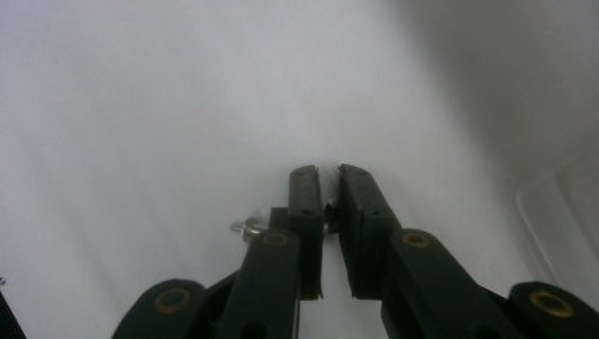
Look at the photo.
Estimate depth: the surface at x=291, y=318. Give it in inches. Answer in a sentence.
Measured from the camera, the surface at x=291, y=318 is 1.9 in away.
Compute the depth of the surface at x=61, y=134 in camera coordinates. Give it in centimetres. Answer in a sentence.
Relative to the camera, the surface at x=61, y=134 sits at a depth of 11.1 cm.
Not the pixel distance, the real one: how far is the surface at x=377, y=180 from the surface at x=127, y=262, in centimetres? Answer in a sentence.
The vector from the surface at x=377, y=180 to the surface at x=127, y=262 has a length of 9.6 cm.
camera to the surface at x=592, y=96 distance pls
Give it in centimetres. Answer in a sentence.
The estimated depth of the surface at x=592, y=96 from the camera is 11.0 cm.
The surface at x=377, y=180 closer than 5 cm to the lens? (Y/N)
N
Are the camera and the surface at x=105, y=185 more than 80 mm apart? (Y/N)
Y
